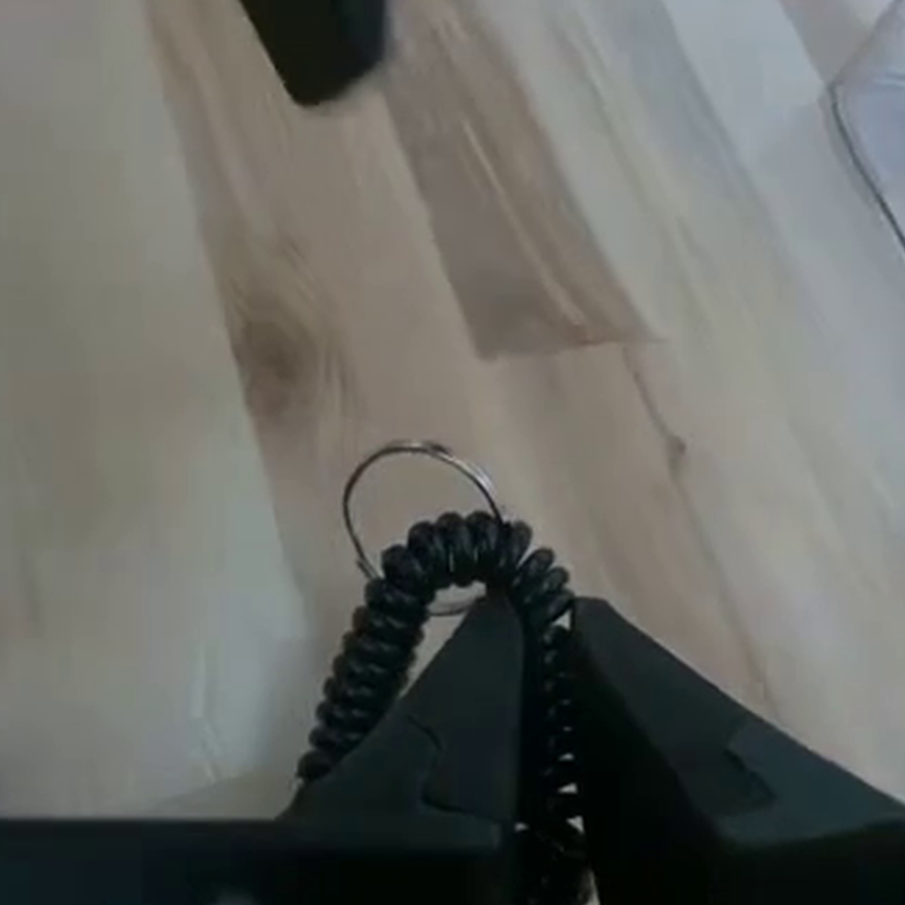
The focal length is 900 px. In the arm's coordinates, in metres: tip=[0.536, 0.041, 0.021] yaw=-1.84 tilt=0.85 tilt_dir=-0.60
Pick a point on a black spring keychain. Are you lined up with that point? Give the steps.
Black spring keychain: pixel (412, 598)
Where the gripper would land if lowered straight down: (451, 685)
Error right in the image ≈ -0.015 m
Error up in the image ≈ 0.004 m
Image right, in the arm's axes = (cos(yaw), sin(yaw)) = (cos(-1.84), sin(-1.84)) = (-0.266, -0.964)
Image up, in the arm's axes = (-sin(yaw), cos(yaw)) = (0.964, -0.266)
Move = error right × image right + error up × image up = -0.015 × (-0.266, -0.964) + 0.004 × (0.964, -0.266) = (0.008, 0.013) m
New position = tip + move = (0.536, 0.041) + (0.008, 0.013) = (0.544, 0.054) m
Distance to move = √(0.008² + 0.013²) = 0.015 m
Lined up (within 0.02 m)? 0.015 < 0.02, so yes
